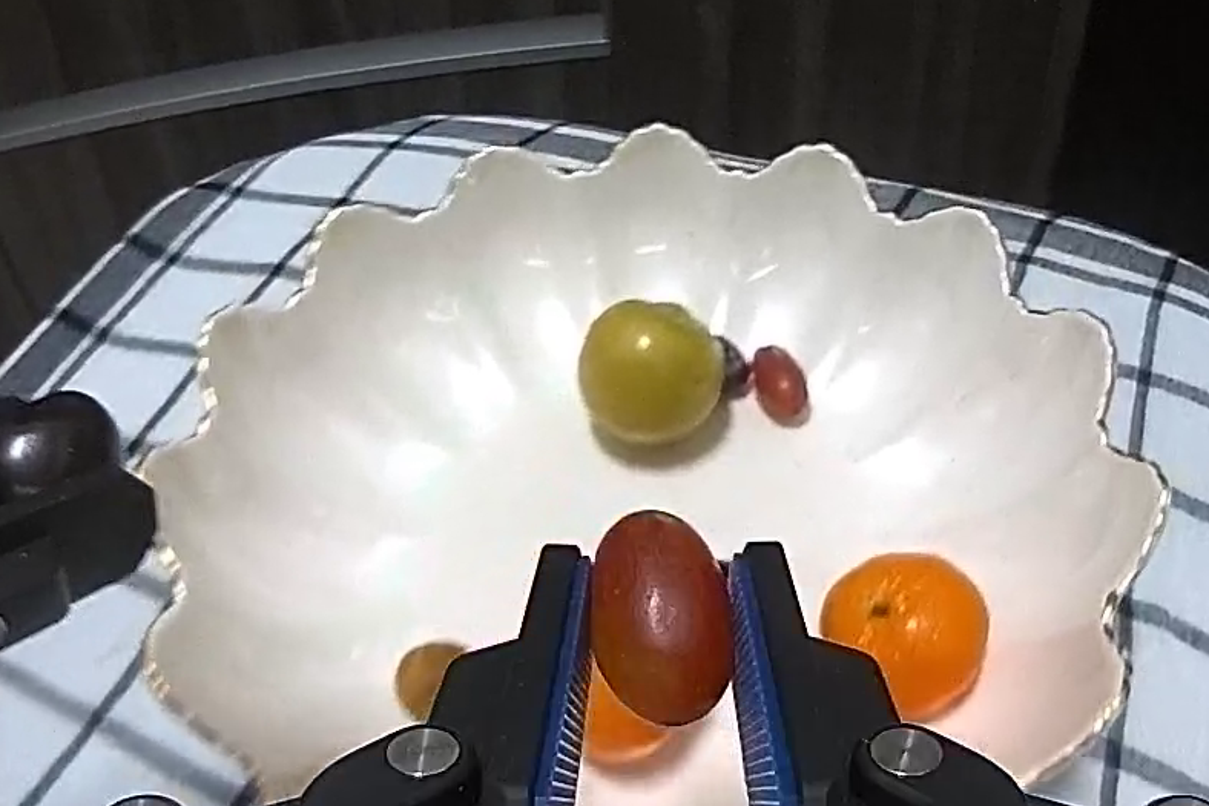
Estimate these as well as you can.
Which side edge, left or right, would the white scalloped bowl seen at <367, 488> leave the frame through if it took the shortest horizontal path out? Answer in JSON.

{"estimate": "left"}

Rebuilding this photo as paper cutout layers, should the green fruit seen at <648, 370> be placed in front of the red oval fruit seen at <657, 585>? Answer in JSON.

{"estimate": "no"}

